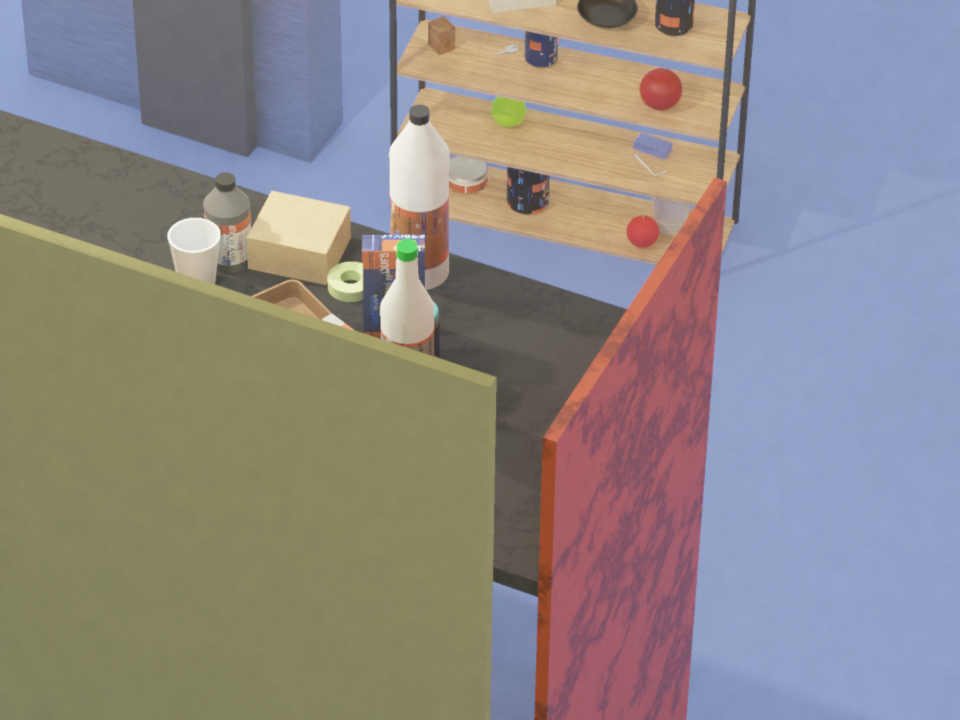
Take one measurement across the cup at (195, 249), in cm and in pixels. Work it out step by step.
Real span: about 7.1 cm
Endpoints: (170, 247), (217, 252)
Span in pixels = sqrt((217 - 170)^2 + (252 - 247)^2) = 47 px
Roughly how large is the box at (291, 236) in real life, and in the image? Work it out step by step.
Real span: about 14.5 cm
Endpoints: (252, 228), (345, 247)
Span in pixels = sqrt((345 - 252)^2 + (247 - 228)^2) = 95 px
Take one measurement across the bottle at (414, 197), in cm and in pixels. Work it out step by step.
Real span: about 8.6 cm
Endpoints: (390, 197), (448, 197)
Span in pixels = 448 - 390 = 58 px
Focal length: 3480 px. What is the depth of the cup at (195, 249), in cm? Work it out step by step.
Depth = focal length * real span / span in pixels = 3480 * 7.1 / 47 = 525.7 cm
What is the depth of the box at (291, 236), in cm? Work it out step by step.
Depth = focal length * real span / span in pixels = 3480 * 14.5 / 95 = 531.2 cm
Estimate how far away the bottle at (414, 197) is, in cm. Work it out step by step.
Depth = focal length * real span / span in pixels = 3480 * 8.6 / 58 = 516.0 cm
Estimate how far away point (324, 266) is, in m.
5.23
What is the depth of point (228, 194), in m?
5.20
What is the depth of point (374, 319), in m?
5.14
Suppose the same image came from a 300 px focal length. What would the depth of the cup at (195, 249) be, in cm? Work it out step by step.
Depth = focal length * real span / span in pixels = 300 * 7.1 / 47 = 45.3 cm
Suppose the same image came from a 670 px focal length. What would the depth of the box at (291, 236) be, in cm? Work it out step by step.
Depth = focal length * real span / span in pixels = 670 * 14.5 / 95 = 102.3 cm
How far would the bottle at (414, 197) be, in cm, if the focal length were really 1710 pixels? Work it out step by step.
Depth = focal length * real span / span in pixels = 1710 * 8.6 / 58 = 253.6 cm
